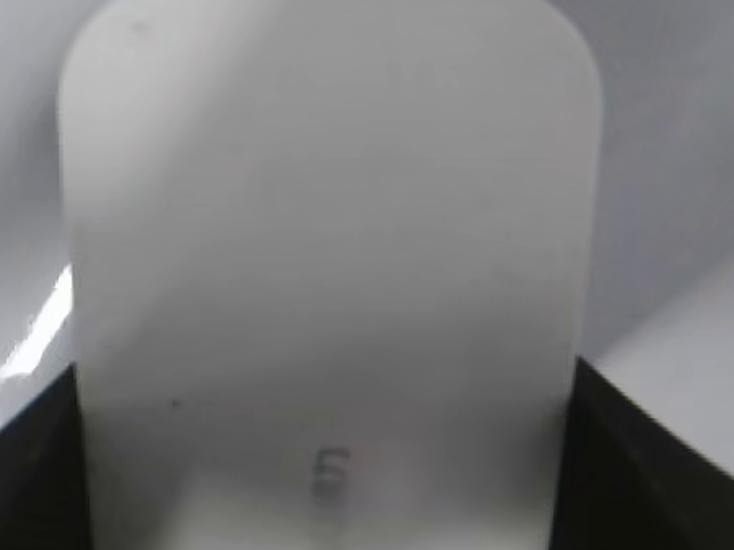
Input: Camera-to-surface at (x=458, y=96) range, in mm?
Output: 93
Input: Camera-to-white block at (x=324, y=313) range, in mm?
Output: 101
Input: Camera-to-surface at (x=463, y=544) range, in mm?
Output: 111
Input: Camera-to-surface at (x=672, y=10) range, in mm?
Output: 126
Input: Camera-to-surface at (x=140, y=384) range, in mm?
Output: 101
Input: Camera-to-surface at (x=619, y=220) range, in mm?
Output: 140
